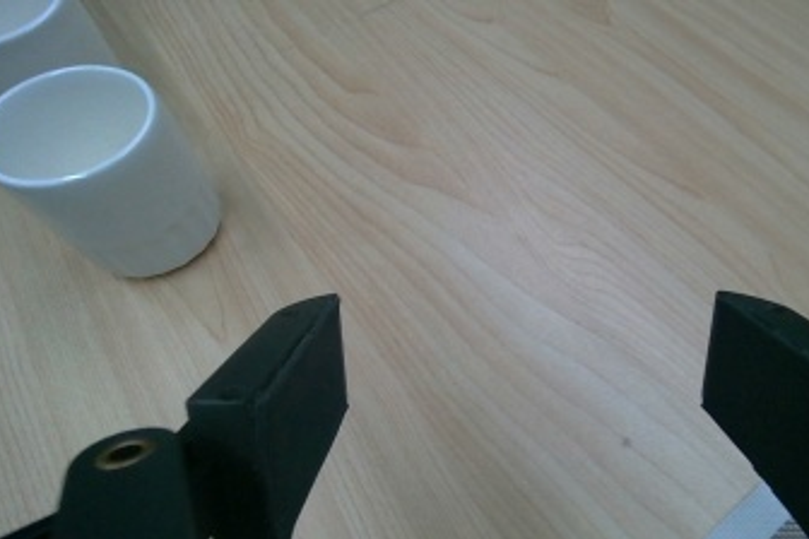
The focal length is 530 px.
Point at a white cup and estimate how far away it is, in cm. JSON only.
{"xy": [78, 143], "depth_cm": 21.6}
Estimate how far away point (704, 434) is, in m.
0.21
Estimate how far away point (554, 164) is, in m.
0.28
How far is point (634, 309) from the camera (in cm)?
23.4
